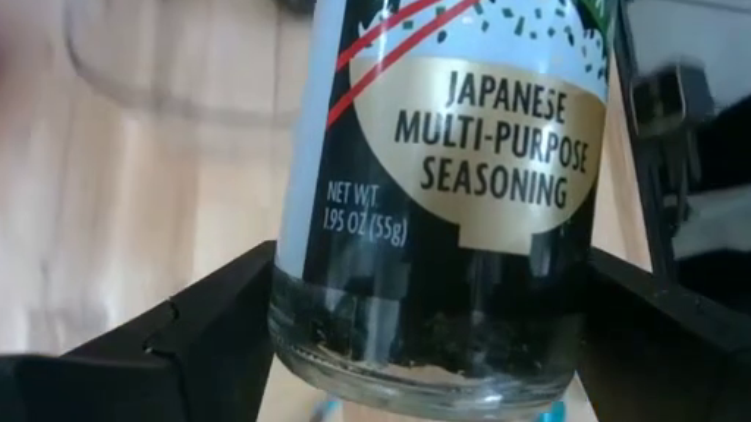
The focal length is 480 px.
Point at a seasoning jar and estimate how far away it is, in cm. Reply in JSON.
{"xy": [426, 318], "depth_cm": 7.0}
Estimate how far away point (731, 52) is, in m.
1.546
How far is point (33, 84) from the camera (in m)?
0.284
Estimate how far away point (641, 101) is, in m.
0.360
